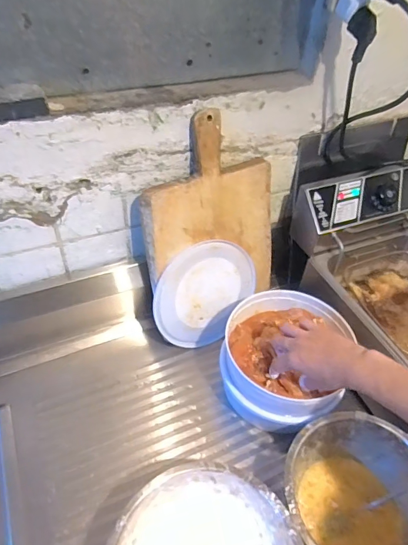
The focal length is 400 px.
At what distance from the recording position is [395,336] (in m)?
0.714

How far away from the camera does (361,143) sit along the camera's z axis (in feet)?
2.580

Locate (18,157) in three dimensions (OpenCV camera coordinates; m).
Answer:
(-0.247, -0.153, 0.539)

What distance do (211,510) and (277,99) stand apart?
2.159 feet

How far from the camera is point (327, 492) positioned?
60.7cm

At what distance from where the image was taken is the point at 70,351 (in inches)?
30.29

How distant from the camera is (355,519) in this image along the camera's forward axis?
0.581 m

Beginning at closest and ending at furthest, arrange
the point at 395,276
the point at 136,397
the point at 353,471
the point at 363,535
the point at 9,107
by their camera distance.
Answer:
1. the point at 9,107
2. the point at 363,535
3. the point at 353,471
4. the point at 136,397
5. the point at 395,276

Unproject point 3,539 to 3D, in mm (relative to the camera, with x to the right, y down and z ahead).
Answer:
(-275, 366, 555)

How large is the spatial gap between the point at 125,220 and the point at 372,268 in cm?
50.8

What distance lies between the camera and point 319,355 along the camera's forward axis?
532 mm

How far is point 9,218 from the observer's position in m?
0.597

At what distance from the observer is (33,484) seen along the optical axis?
605 millimetres

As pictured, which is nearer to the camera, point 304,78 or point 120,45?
point 120,45

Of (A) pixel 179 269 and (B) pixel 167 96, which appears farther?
(A) pixel 179 269

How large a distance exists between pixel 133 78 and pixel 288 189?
36.5 cm

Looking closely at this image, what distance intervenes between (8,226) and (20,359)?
0.279 m

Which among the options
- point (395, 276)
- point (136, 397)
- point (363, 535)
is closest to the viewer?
point (363, 535)

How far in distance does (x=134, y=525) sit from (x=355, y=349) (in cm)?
35.3

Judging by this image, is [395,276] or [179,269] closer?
[179,269]

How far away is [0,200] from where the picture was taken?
0.570m

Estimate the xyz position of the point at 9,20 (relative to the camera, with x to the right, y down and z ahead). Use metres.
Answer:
(-0.230, -0.297, 0.478)

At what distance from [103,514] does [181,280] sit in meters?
0.372
